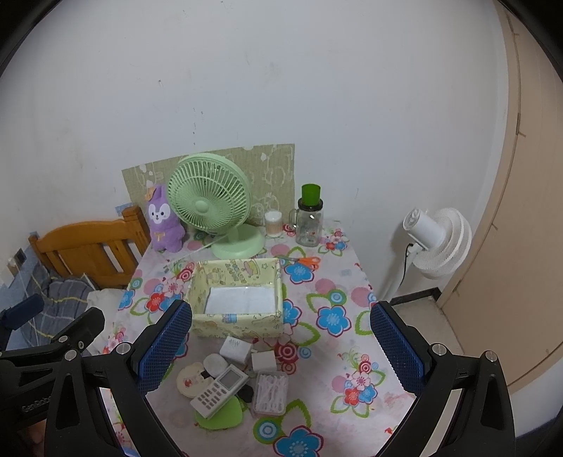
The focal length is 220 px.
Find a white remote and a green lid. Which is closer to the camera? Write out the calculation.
White remote: at (231, 380), depth: about 33.5 cm
Green lid: at (309, 191), depth: about 56.1 cm
Depths: 33.5 < 56.1
Closer to the camera: white remote
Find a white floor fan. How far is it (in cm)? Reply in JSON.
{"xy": [438, 249], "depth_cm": 62.9}
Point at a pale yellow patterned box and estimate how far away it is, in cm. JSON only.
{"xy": [251, 272], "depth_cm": 50.1}
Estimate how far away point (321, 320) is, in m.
0.459
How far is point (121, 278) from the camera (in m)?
0.820
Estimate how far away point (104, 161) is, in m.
0.537
